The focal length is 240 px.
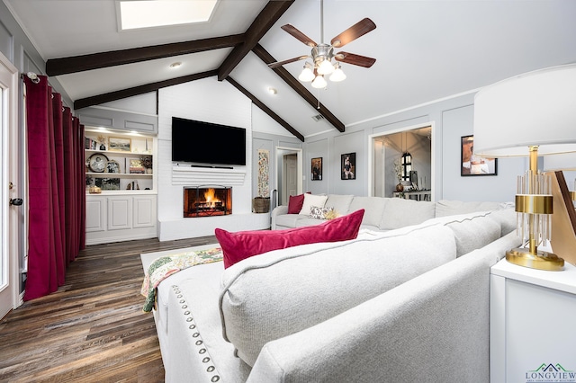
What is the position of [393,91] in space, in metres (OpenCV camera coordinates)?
(1.71, -1.63, 3.84)

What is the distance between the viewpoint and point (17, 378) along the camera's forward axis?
1298 mm

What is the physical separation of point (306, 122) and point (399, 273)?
5383 mm

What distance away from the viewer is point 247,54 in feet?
14.0

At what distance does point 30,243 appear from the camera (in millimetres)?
2074

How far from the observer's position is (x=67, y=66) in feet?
8.87

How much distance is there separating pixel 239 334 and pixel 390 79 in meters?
4.09

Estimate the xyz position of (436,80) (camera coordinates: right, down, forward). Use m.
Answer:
(2.12, -1.58, 3.37)

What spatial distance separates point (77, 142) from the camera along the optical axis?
347 cm

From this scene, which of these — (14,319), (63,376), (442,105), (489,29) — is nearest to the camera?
(63,376)

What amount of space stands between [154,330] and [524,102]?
240 centimetres

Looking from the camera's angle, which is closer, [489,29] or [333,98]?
[489,29]

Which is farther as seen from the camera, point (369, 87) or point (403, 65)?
point (369, 87)

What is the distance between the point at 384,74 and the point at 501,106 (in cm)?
317

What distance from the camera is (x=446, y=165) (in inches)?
144

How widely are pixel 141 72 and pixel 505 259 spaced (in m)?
4.84

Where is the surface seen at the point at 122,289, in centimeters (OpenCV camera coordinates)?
(-163, 97, 234)

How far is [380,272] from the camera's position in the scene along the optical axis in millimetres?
663

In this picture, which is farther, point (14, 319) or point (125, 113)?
point (125, 113)

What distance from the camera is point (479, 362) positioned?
0.83m

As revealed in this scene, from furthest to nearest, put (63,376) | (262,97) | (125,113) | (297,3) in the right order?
(262,97) → (125,113) → (297,3) → (63,376)

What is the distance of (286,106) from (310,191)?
220 cm

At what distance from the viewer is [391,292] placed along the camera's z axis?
0.56 m
